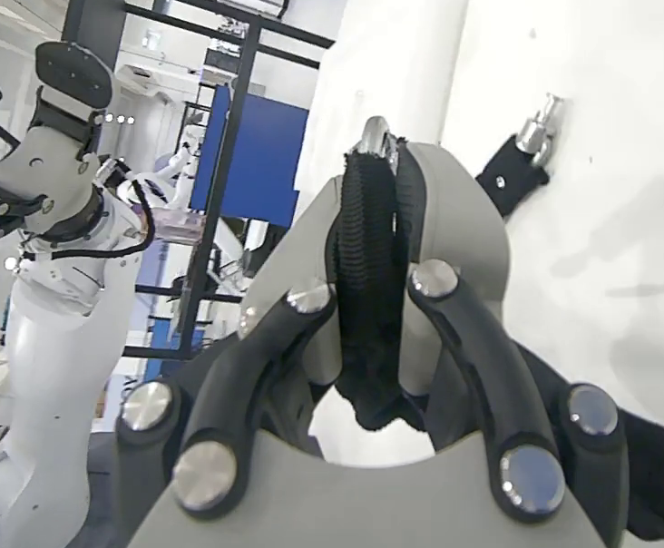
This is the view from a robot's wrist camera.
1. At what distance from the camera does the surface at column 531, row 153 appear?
0.235 m
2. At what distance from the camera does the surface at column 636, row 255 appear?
0.177 m
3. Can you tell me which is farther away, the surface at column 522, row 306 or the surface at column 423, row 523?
The surface at column 522, row 306
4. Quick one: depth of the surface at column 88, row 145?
0.335 m
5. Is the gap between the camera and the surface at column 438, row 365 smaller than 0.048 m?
No
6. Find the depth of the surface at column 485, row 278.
0.092 m
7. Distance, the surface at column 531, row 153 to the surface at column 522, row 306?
0.088 m
